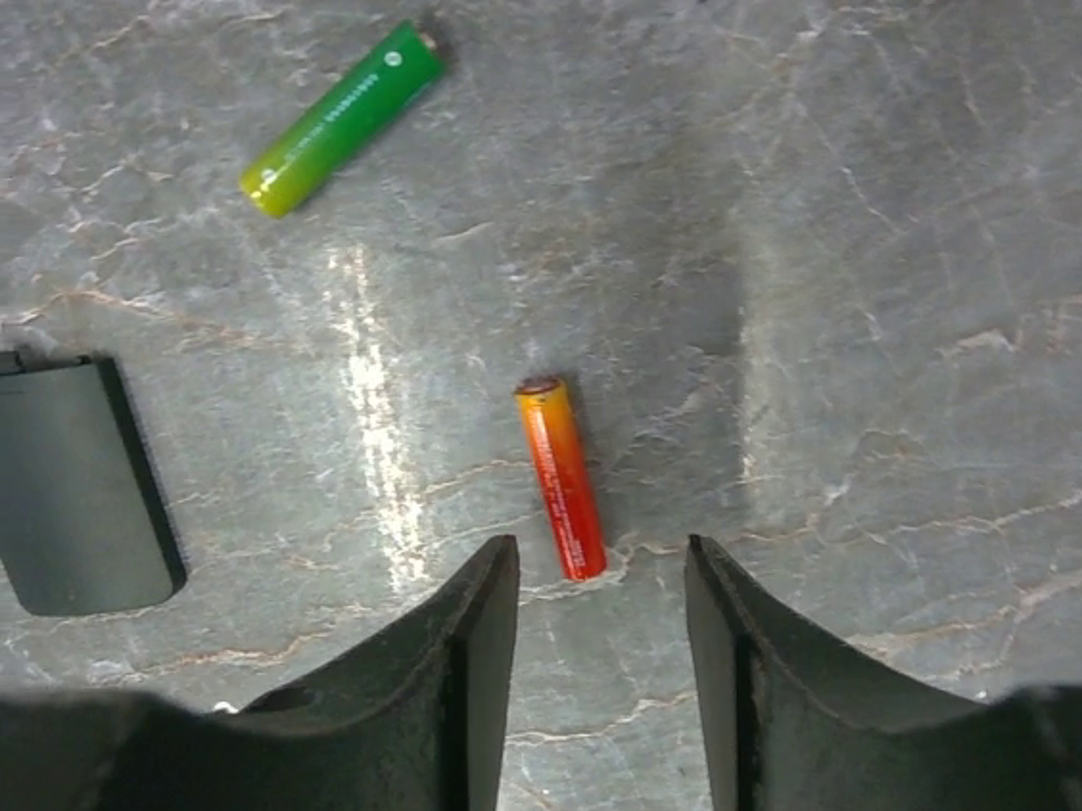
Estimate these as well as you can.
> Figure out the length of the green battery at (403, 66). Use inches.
Around 1.7 inches, longest side.
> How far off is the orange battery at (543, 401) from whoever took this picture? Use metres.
0.150 metres or so.
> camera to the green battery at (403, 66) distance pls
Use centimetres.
I'd say 13.0 centimetres.
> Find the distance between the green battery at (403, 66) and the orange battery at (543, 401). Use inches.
Straight line: 2.5 inches.
